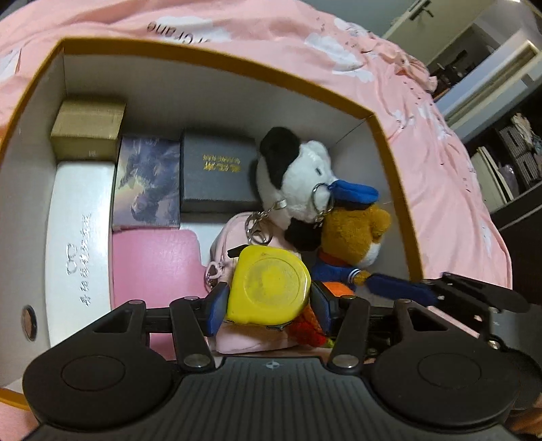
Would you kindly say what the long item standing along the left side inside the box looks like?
A white rounded case

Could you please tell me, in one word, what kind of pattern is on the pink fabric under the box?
Floral

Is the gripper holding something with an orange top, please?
Yes, it is.

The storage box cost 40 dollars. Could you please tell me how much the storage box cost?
The storage box cost 40 dollars.

Estimate how far from the lens the white case located at [80, 244] is. A rough figure will do.
14 centimetres.

